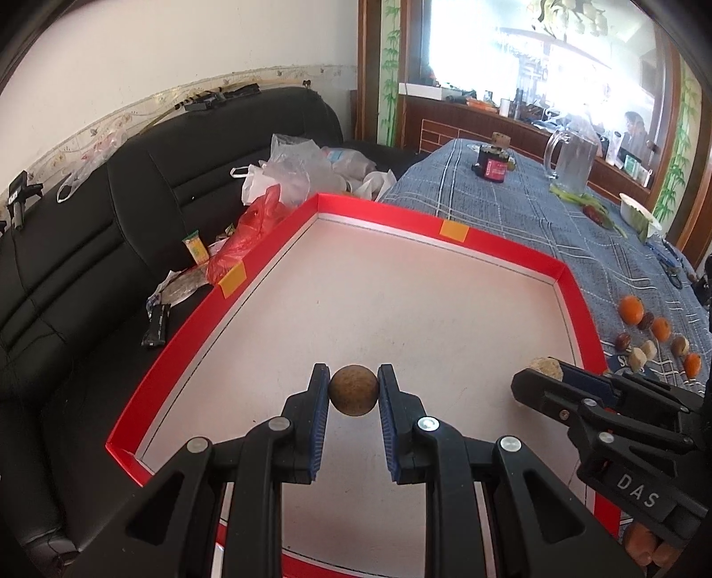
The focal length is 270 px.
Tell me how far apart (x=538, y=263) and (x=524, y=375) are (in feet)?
0.512

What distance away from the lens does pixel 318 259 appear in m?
0.216

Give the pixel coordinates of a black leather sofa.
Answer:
(89,214)

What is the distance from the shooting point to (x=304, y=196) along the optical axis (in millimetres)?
654

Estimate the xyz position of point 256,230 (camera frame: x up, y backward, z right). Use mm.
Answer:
(157, -570, -215)

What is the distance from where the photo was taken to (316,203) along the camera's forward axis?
250 mm

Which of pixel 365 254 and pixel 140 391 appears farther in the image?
pixel 365 254

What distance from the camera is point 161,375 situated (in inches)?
4.38

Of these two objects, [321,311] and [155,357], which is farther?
[155,357]

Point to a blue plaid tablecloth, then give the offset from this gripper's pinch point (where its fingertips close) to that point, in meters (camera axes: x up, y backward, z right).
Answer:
[512, 214], offset (0.157, -0.196, 0.224)

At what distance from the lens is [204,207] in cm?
76.2

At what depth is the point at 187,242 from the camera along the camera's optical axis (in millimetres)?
728

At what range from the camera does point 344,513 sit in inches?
3.76

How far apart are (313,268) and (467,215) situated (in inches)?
8.47

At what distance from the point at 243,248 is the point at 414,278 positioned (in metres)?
0.461

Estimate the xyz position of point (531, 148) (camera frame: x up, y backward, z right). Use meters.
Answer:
(0.600, -0.786, 0.698)

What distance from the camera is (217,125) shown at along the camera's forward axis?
72.9 cm

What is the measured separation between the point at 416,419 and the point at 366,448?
0.050 m

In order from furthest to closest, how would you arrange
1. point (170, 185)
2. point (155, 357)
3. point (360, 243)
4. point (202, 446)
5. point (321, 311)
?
point (170, 185)
point (155, 357)
point (360, 243)
point (321, 311)
point (202, 446)
